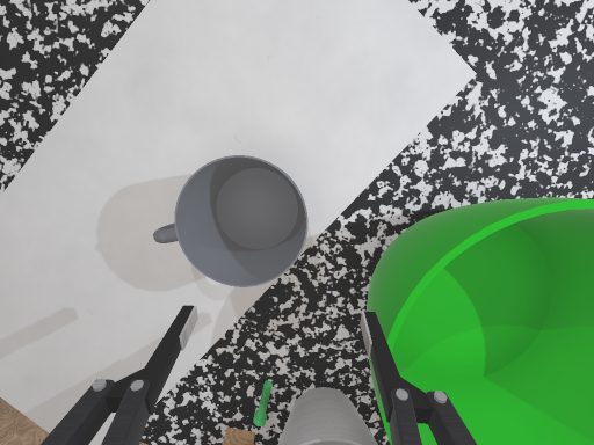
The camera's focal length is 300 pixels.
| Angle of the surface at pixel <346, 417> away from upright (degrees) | 14 |
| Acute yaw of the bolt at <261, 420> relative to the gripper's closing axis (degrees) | 79 |
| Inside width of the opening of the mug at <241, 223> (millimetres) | 83 |
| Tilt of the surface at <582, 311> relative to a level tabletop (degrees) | 76 |
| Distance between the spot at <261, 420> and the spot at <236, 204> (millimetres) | 207 |
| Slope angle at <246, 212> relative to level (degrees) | 0 |
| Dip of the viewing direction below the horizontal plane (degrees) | 80 |
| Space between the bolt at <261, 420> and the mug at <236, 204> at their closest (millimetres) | 126 |
